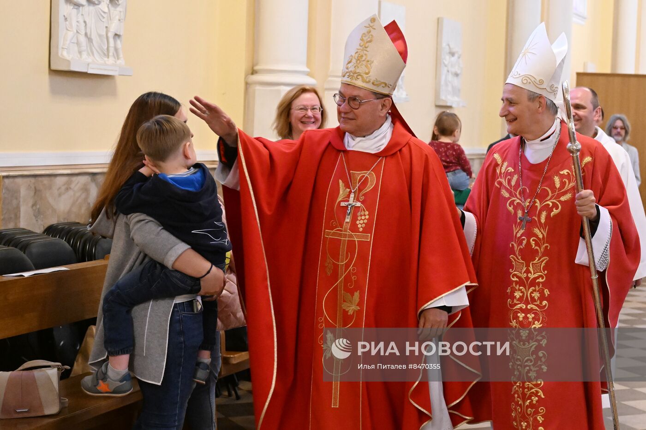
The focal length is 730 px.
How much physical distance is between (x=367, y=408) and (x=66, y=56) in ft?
9.64

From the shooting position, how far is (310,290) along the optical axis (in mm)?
2916

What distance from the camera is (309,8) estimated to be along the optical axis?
650 centimetres

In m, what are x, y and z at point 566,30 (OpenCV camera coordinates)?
(3.43, -2.60, 10.25)

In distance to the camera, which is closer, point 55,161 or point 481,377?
point 481,377

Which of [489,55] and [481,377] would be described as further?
[489,55]

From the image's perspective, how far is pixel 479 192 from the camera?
130 inches

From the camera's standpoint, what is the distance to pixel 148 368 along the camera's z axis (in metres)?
2.50

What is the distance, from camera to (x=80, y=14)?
14.9ft

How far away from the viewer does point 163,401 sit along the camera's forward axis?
2.53 m

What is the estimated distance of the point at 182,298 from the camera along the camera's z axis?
8.37ft

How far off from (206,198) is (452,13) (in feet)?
24.3

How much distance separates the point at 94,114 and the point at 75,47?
467 mm

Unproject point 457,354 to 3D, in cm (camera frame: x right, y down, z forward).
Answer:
(54, 56, 293)

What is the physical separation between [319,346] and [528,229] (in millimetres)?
996

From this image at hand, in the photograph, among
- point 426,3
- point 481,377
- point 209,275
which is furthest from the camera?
point 426,3

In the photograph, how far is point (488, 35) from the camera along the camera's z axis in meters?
10.1

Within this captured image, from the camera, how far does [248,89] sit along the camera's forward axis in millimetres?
5980

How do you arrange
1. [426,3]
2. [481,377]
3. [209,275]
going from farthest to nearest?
1. [426,3]
2. [481,377]
3. [209,275]

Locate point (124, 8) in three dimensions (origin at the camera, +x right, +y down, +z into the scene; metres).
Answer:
(-1.31, -1.36, 4.81)

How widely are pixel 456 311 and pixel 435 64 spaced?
21.5 ft

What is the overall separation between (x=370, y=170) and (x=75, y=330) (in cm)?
172

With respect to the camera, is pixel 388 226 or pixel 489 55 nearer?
pixel 388 226
